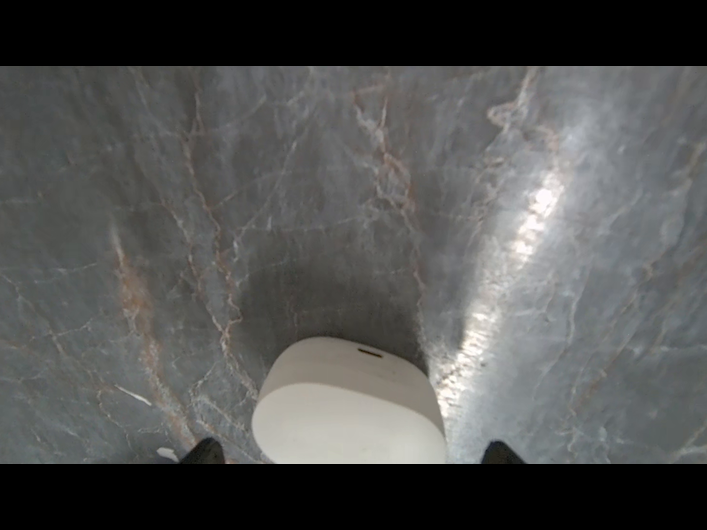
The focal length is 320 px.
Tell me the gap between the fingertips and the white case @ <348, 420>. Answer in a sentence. The Euclidean distance from the gripper fingertips to the white case @ <348, 420> is 11 mm.
